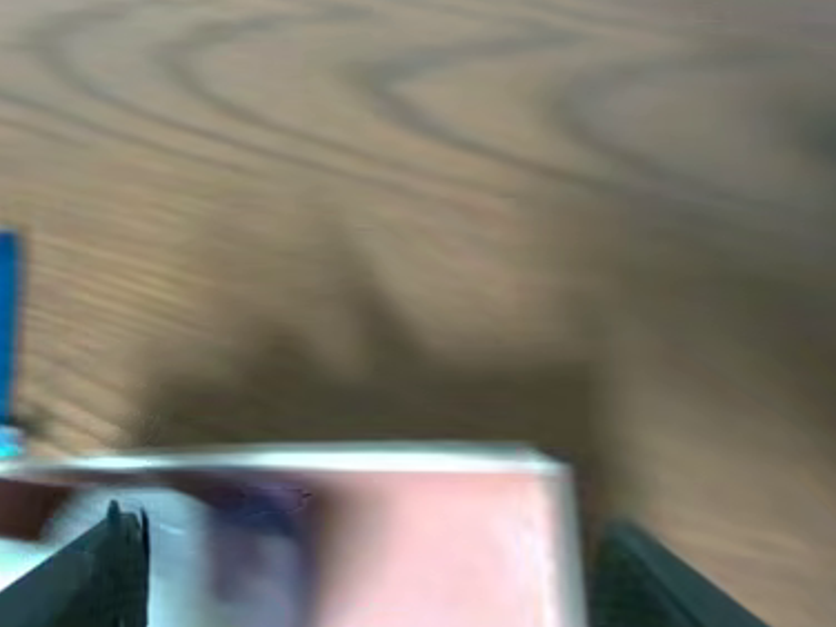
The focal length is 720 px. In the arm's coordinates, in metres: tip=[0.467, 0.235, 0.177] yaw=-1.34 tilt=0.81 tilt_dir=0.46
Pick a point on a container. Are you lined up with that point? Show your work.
Container: at (474, 559)
Going straight down, the gripper lands at: (487, 575)
Gap right in the image ≈ -0.005 m
Gap up in the image ≈ 0.005 m
Image right, in the arm's axes = (cos(yaw), sin(yaw)) = (cos(-1.34), sin(-1.34)) = (0.229, -0.973)
Image up, in the arm's axes = (-sin(yaw), cos(yaw)) = (0.973, 0.229)
Move = gap right · image right + gap up · image up = -0.005 · (0.229, -0.973) + 0.005 · (0.973, 0.229) = (0.004, 0.006) m
Target = tip + move = (0.467, 0.235) + (0.004, 0.006) = (0.471, 0.241) m
Length of the move = √(0.004² + 0.006²) = 0.007 m
Lined up (within 0.02 m)? 0.007 < 0.02, so yes
